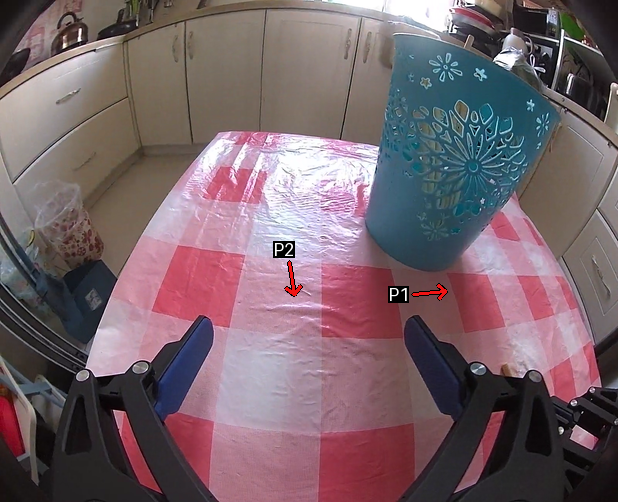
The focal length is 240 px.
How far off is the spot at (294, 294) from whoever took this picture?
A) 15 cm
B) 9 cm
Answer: A)
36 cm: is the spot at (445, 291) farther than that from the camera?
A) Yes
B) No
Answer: B)
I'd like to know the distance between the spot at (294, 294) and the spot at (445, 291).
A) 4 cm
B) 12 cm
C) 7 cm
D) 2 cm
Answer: B)
